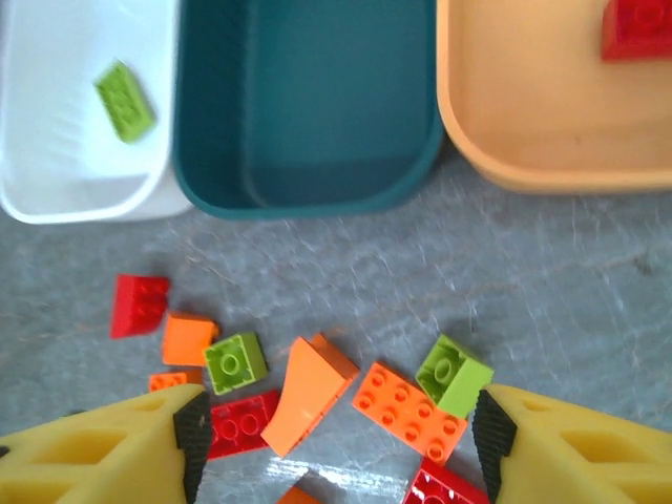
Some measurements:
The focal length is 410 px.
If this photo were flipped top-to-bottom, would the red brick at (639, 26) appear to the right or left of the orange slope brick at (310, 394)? right
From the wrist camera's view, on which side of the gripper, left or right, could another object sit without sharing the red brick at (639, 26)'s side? left
